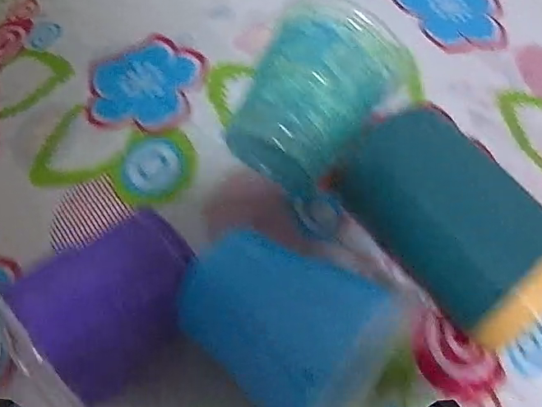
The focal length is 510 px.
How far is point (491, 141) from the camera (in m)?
0.26
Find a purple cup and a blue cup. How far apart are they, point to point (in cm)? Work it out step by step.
Purple cup: at (99, 307), depth ~ 18.3 cm
Blue cup: at (280, 332), depth ~ 17.0 cm
Gap across the image ~ 6.5 cm
Depth gap = 18.3 - 17.0 = 1.3 cm
Distance = sqrt(gap across the image**2 + depth gap**2) = sqrt(6.5**2 + 1.3**2) = 6.6 cm
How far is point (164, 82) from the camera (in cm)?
29.7
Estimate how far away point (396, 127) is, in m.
0.21
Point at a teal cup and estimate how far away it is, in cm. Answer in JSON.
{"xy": [312, 97], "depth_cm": 21.4}
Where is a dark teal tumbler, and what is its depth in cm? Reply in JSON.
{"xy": [452, 225], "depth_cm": 18.8}
